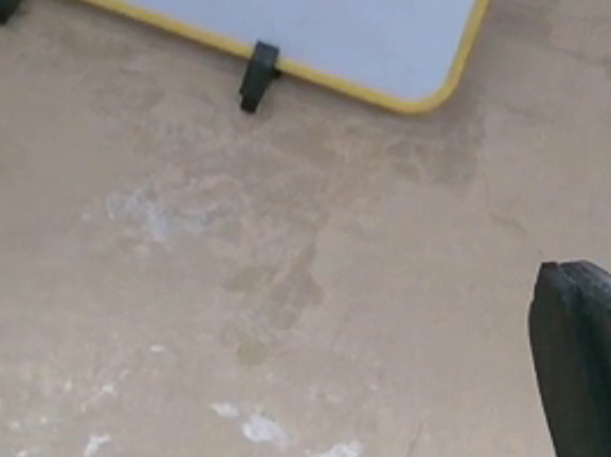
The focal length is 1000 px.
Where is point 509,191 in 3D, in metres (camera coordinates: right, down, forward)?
(0.113, -0.021, 0.552)

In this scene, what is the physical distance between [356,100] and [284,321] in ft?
0.473

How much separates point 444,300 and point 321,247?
0.068 metres

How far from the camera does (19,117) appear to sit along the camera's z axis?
52.5 centimetres

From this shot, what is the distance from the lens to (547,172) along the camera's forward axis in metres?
0.562

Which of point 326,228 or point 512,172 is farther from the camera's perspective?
point 512,172

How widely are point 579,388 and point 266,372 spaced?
34.9cm

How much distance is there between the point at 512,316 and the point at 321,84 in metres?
0.167

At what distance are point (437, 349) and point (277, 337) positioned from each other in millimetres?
79

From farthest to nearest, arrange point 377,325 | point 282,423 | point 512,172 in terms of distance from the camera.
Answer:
point 512,172
point 377,325
point 282,423

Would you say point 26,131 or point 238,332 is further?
point 26,131

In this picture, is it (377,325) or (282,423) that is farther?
(377,325)

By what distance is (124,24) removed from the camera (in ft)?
1.861

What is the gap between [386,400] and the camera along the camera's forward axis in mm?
481

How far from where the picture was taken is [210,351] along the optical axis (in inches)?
18.82

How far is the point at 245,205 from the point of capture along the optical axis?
1.708 feet

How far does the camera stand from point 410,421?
477 mm

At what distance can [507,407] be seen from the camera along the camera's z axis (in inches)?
19.24

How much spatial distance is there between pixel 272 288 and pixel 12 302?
12.4cm

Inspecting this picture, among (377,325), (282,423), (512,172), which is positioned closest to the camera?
(282,423)

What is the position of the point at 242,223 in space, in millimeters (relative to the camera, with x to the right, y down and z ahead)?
(-32, -3, 515)

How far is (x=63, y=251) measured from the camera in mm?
492

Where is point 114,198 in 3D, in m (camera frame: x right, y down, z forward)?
(-0.097, -0.016, 0.511)
